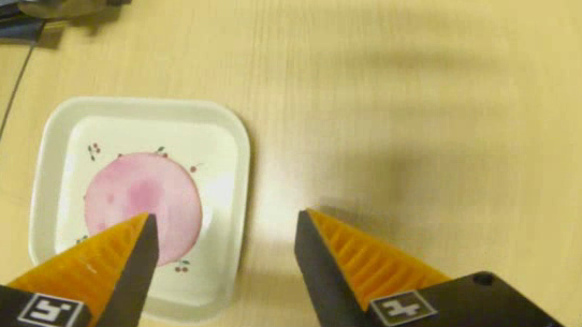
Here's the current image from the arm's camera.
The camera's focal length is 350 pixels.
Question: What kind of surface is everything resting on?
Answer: It is a light wood-grain tabletop.

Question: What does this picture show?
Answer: A gripper with two orange ribbed fingers is over a table, near a pale square plate with a cherry pattern that holds a round pink slice.

Question: Please tell me the depth of the wood table near x=442, y=68 as seen from the camera. I need it in millimetres. Tell me briefly.
Answer: Somewhere near 195 millimeters.

